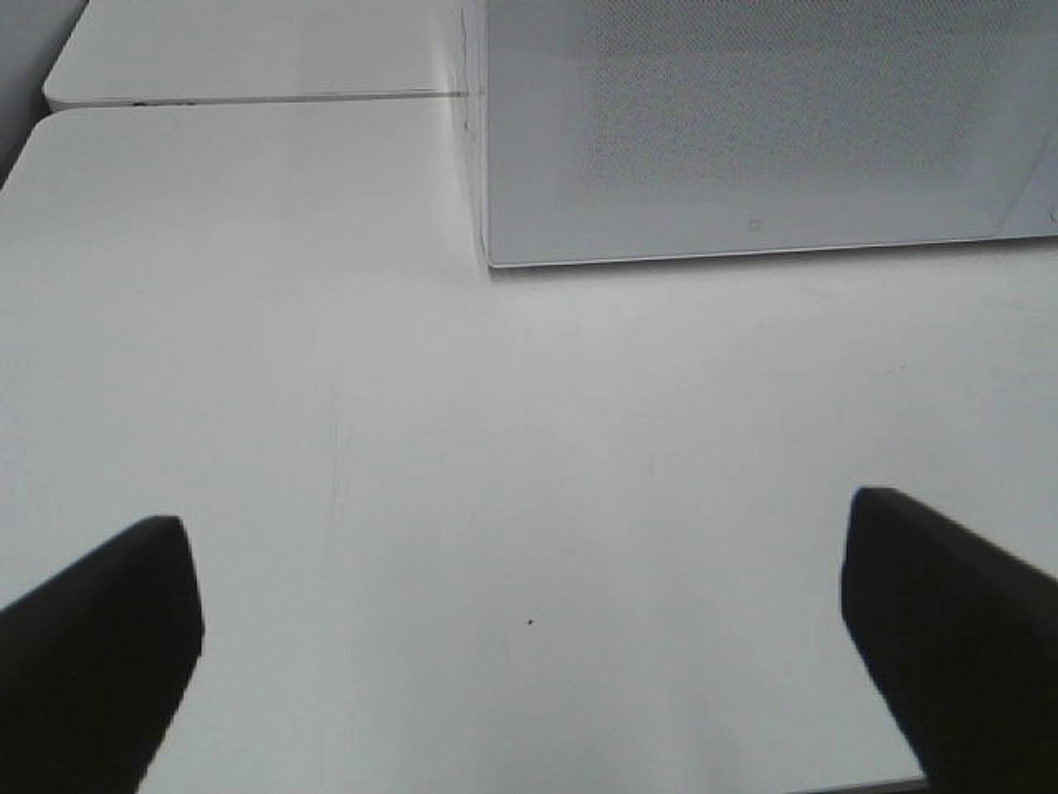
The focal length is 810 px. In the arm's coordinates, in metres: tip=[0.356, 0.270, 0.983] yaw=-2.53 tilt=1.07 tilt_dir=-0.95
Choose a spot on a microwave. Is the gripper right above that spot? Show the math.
Microwave: pixel (640, 128)
Where the gripper would land: below the image
Error right in the image ~ 0.066 m
Error up in the image ~ 0.349 m
Image right, in the arm's axes = (cos(yaw), sin(yaw)) = (cos(-2.53), sin(-2.53)) = (-0.819, -0.574)
Image up, in the arm's axes = (-sin(yaw), cos(yaw)) = (0.574, -0.819)
Move = error right * image right + error up * image up = 0.066 * (-0.819, -0.574) + 0.349 * (0.574, -0.819) = (0.146, -0.324) m
Goal = tip + move = (0.356, 0.270) + (0.146, -0.324) = (0.502, -0.054) m
Distance to move = sqrt(0.146**2 + (-0.324)**2) = 0.355 m
Lined up (within 0.02 m)? 0.355 >= 0.02, so no
